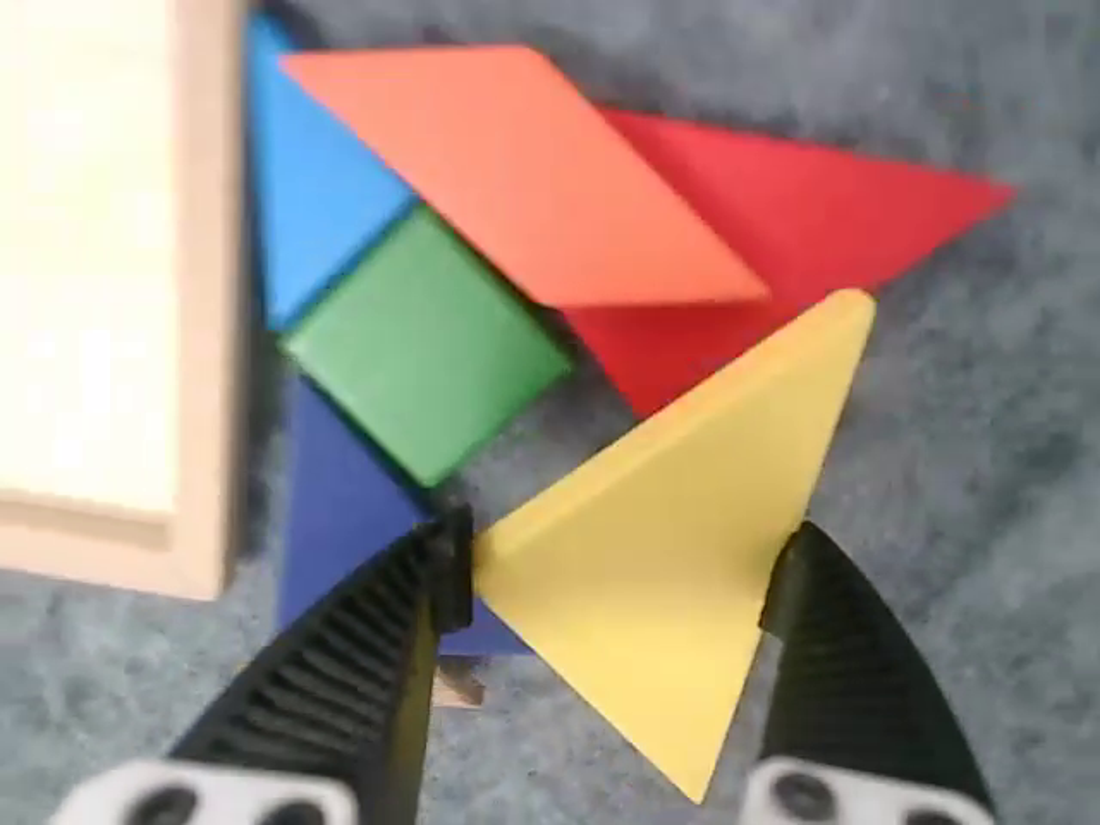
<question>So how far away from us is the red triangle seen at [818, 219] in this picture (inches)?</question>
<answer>4.6in</answer>
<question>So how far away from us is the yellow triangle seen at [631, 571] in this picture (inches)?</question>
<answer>4.7in</answer>
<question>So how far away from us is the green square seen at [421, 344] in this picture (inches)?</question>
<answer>5.0in</answer>
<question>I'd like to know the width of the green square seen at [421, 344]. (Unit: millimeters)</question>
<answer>34mm</answer>
